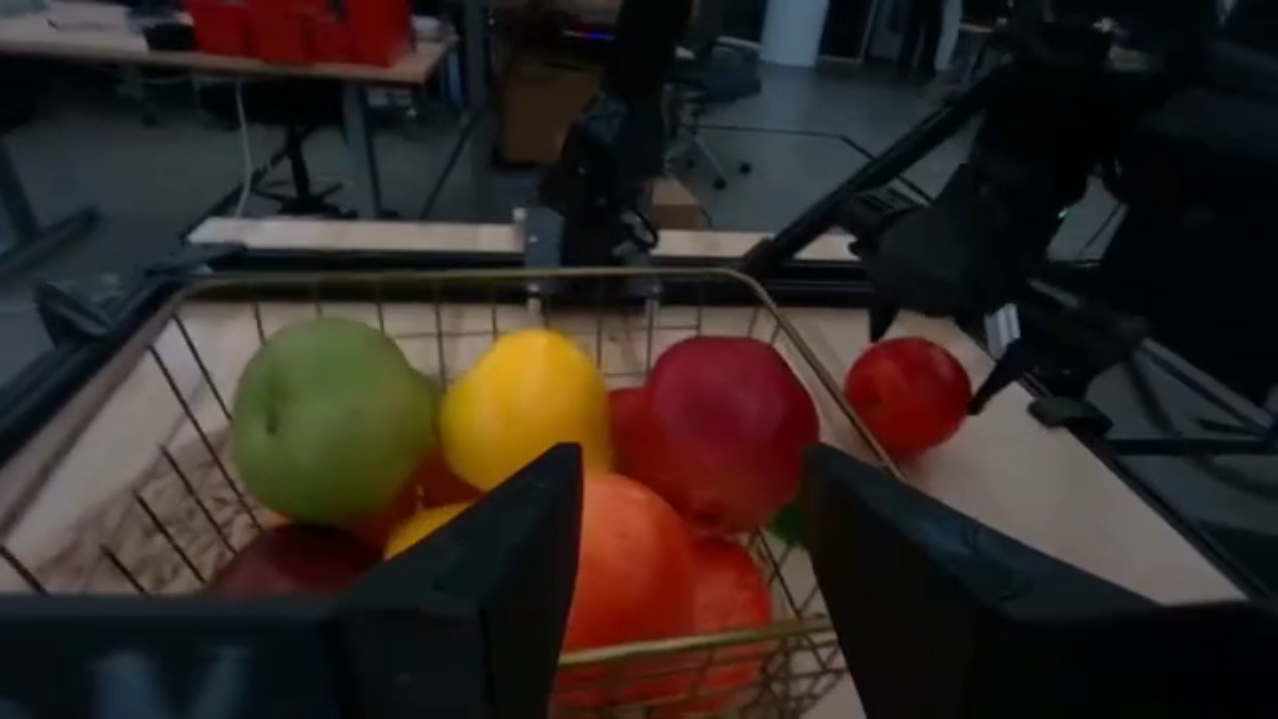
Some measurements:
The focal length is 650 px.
Q: Grasp planning: width of the green pear?
A: Roughly 3.0 in
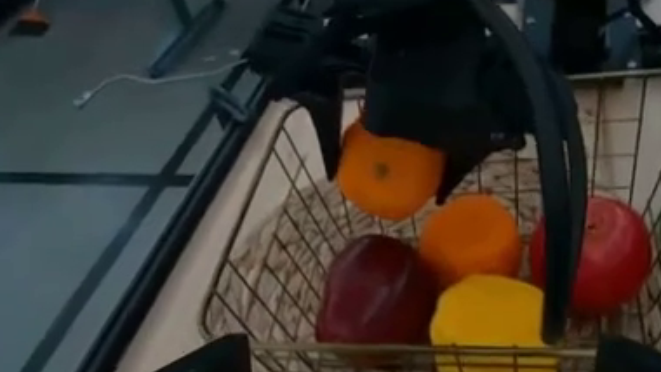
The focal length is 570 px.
Q: Grasp planning: width of the dark red apple at 381,282?
A: Roughly 3.2 in
